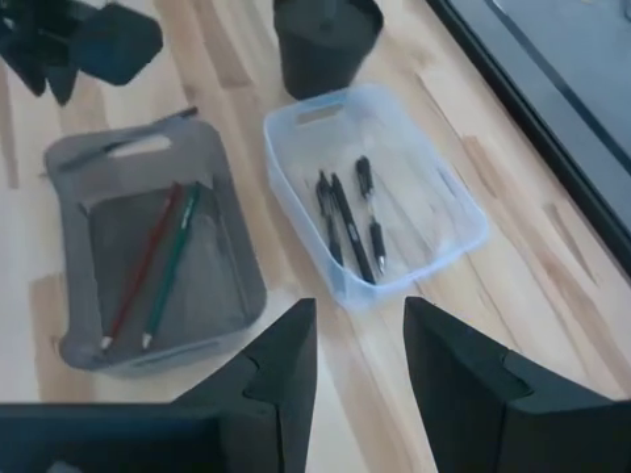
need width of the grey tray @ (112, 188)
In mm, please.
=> 157
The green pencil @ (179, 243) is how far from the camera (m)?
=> 0.397
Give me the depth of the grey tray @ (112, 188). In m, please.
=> 0.408
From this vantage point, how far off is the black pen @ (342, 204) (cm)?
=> 44.3
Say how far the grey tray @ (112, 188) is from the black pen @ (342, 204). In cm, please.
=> 22.6
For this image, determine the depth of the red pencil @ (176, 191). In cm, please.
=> 42.5
